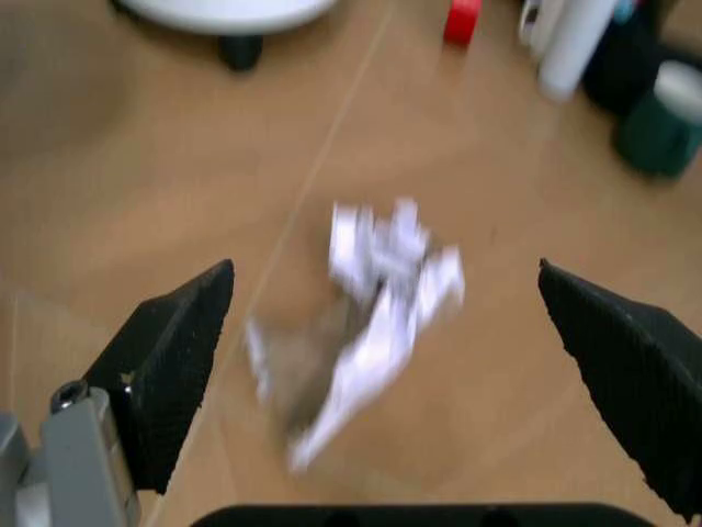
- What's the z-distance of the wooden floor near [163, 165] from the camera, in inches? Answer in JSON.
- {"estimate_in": 17.1}
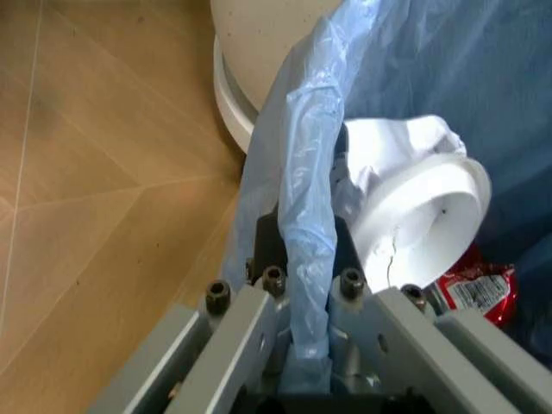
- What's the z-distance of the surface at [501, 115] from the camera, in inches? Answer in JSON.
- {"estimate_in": 6.5}
